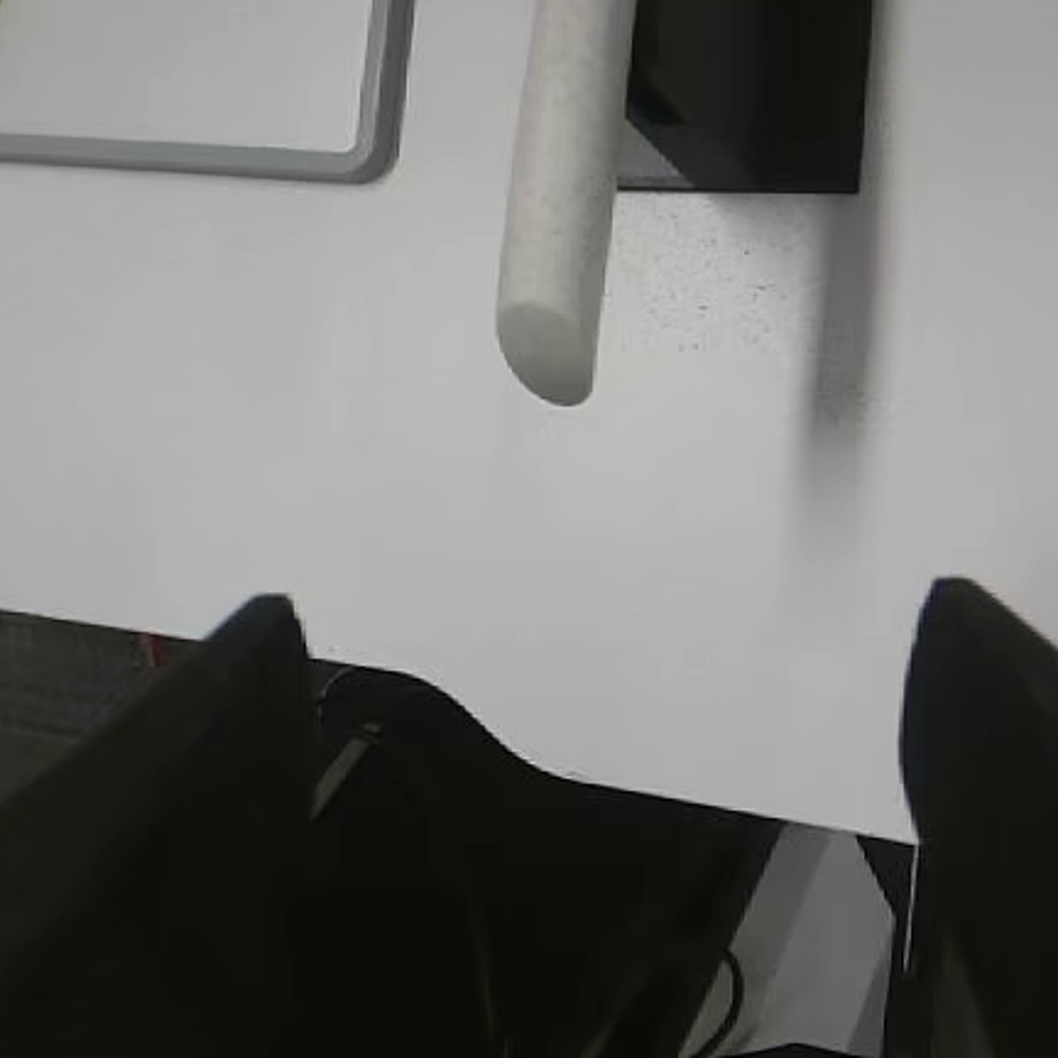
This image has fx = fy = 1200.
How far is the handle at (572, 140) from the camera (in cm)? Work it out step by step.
Actual size ≈ 1.9 cm
Edges: (519, 134), (619, 146)
Size in pixels = √((619 − 519)² + (146 − 134)²) = 101 px
Depth = focal length × actual size / size in pixels = 1200 × 1.9 / 101 = 22.6 cm
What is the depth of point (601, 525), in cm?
37.7
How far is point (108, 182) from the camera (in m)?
0.43
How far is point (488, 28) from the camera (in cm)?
39.6
